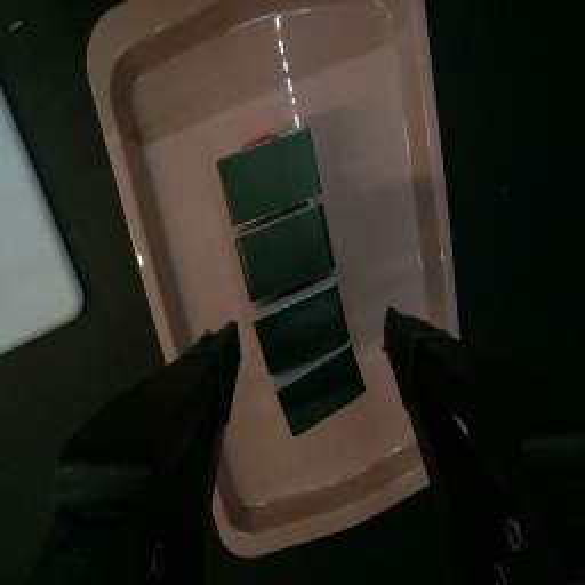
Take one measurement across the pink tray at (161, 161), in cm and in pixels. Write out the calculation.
Actual size ≈ 15.7 cm
Opposite edges: (145, 284), (448, 246)
Size in the image = √((448 - 145)² + (284 - 246)²) = 305 px
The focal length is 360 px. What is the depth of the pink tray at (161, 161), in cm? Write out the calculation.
Distance from the camera = focal length · actual size / size in the image = 360 · 15.7 / 305 = 18.5 cm
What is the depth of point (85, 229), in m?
0.173
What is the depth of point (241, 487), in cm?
21.0
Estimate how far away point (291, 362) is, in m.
0.159
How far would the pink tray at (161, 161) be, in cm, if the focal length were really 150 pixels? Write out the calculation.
Distance from the camera = focal length · actual size / size in the image = 150 · 15.7 / 305 = 7.7 cm
